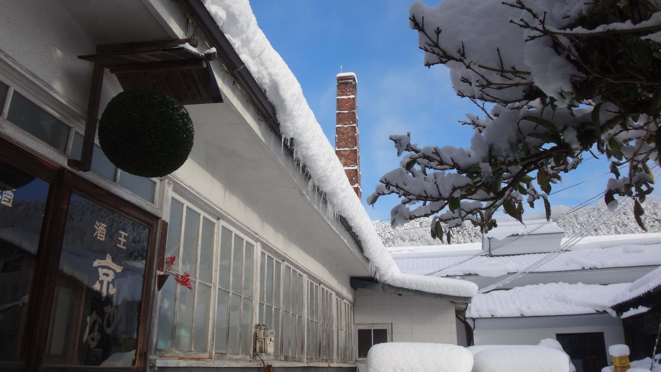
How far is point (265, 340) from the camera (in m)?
5.340
